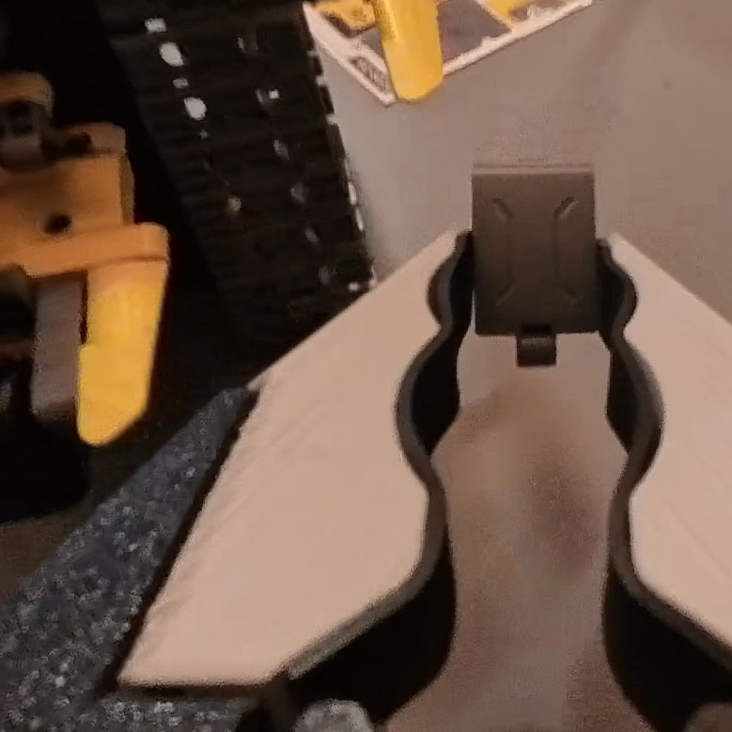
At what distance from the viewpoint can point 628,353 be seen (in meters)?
0.098

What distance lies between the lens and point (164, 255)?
0.168m

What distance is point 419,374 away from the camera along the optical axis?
99mm

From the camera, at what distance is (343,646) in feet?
0.227

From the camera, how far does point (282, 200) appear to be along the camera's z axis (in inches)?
7.49

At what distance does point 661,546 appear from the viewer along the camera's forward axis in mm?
71
